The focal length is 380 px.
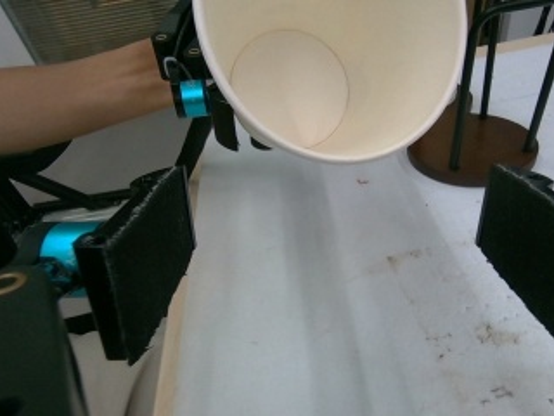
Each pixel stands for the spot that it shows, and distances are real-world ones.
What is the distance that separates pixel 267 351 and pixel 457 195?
186 millimetres

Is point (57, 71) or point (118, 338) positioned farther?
point (57, 71)

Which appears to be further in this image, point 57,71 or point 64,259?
point 57,71

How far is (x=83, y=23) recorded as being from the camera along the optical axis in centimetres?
236.9

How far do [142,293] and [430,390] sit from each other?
0.162m

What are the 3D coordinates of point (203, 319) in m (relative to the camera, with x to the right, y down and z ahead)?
(-0.046, 0.070, 0.241)

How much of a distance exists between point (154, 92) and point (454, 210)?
258mm

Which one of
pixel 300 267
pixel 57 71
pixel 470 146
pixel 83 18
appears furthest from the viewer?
pixel 83 18

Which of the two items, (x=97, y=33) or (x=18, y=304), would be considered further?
(x=97, y=33)

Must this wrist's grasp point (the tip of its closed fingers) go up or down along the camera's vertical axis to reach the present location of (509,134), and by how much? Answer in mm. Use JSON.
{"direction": "up", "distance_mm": 71}

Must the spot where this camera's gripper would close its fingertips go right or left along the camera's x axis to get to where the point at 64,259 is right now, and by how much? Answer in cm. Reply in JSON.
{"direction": "left", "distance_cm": 5.9}

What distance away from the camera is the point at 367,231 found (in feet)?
0.893

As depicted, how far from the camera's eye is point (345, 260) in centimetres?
25.5

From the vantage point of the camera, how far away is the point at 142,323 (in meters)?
0.076

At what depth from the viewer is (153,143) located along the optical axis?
225.6cm

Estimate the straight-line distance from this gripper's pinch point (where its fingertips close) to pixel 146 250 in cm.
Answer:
5.5

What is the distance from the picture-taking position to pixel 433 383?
0.593 ft

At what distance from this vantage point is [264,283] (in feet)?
0.835

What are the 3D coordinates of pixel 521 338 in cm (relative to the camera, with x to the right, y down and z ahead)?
(12.9, 6.9, 18.8)

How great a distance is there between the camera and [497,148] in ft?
0.994

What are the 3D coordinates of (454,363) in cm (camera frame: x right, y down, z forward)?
(9.1, 8.0, 18.6)

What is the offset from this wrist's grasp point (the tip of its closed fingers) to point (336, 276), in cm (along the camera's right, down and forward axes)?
(2.2, 3.9, 13.5)

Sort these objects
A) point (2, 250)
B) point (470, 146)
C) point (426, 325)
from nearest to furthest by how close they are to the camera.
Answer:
point (426, 325)
point (470, 146)
point (2, 250)

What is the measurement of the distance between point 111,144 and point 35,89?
7.108ft

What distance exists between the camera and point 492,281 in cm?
21.8

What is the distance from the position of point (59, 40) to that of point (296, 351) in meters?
2.730

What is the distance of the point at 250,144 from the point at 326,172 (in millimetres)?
104
